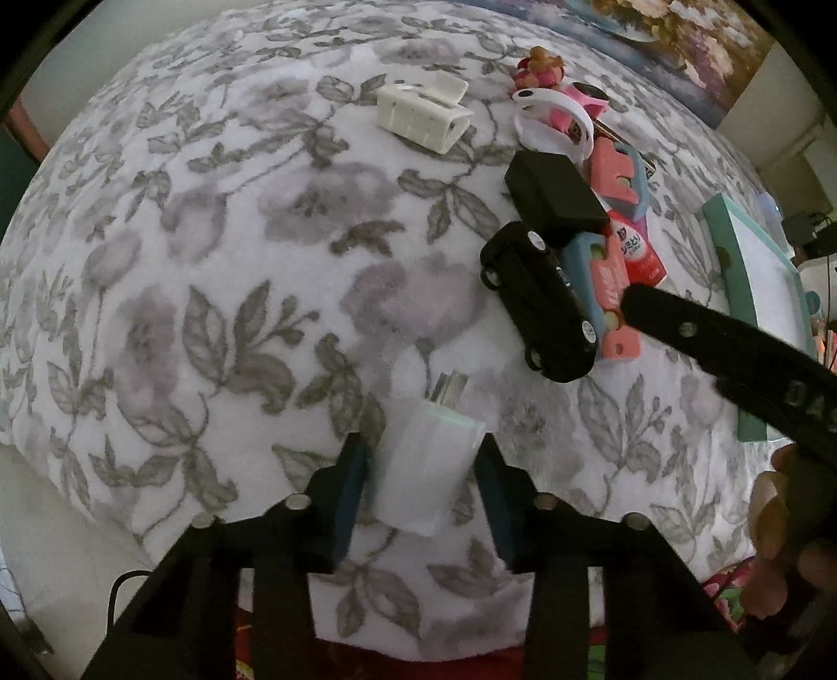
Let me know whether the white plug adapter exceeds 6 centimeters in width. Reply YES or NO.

NO

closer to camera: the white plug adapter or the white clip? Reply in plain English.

Measured from the camera, the closer of the white plug adapter and the white clip is the white plug adapter.

